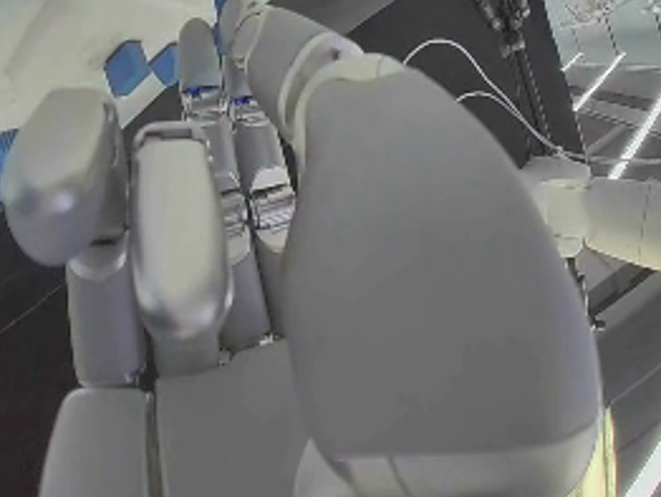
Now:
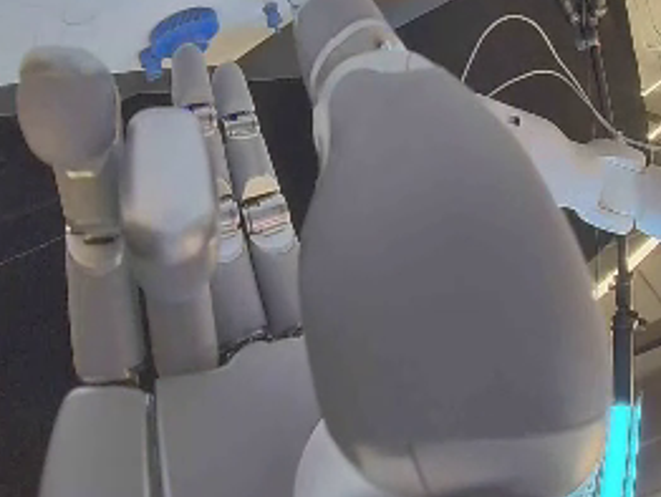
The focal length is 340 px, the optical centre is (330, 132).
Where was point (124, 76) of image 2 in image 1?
out of view
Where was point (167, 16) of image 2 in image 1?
out of view
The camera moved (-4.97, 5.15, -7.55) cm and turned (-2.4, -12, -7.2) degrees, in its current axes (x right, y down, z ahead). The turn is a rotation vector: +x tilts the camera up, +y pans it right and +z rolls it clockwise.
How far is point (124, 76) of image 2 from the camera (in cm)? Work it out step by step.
Match in image 1: out of view, so can't triangulate
Depth by eye ≈ 30.5 cm
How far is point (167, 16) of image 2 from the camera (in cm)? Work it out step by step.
Match in image 1: out of view, so can't triangulate
Depth by eye ≈ 24.3 cm
